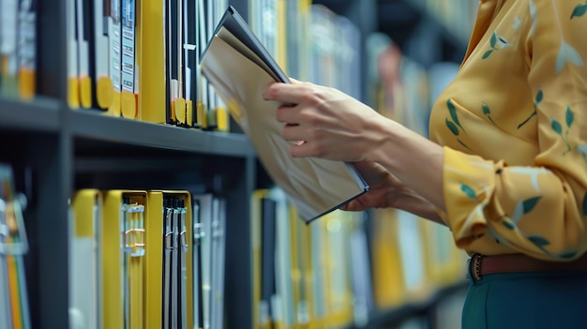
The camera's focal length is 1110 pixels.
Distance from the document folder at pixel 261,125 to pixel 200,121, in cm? Close to 9.6 cm.
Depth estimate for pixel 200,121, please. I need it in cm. Depth: 157.5 cm.
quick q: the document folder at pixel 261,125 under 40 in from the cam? no
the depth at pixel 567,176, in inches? Its depth is about 49.7 in.
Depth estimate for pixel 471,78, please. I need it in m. Roughly 1.393 m from the viewpoint.
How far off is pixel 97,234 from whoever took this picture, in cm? 133.3 cm, roughly.
